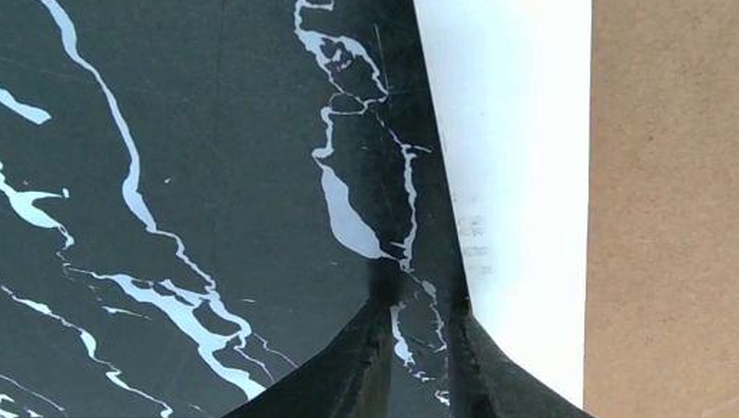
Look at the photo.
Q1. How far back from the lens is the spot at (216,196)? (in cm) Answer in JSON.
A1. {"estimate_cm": 12.8}

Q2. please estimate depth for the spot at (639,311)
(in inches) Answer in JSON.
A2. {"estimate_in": 5.2}

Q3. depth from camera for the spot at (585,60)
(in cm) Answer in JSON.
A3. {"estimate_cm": 9.4}

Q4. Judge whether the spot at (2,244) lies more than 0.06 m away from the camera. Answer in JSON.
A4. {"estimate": true}

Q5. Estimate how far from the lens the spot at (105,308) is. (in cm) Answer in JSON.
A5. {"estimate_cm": 16.2}

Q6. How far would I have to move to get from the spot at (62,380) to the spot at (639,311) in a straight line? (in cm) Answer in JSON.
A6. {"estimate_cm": 16.8}

